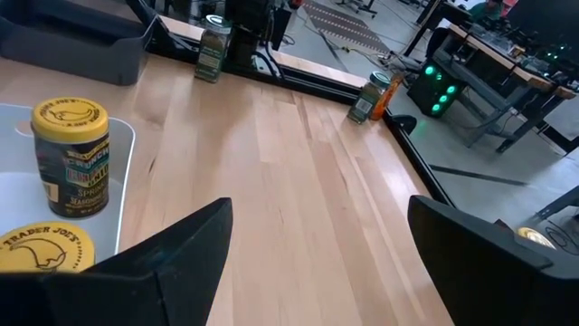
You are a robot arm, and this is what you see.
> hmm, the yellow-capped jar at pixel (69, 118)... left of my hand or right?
left
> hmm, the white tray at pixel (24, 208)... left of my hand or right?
left
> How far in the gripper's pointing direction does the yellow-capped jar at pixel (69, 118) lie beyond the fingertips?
around 12.8 cm
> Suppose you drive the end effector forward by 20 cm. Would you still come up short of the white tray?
no
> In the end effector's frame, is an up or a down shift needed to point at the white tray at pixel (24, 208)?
down
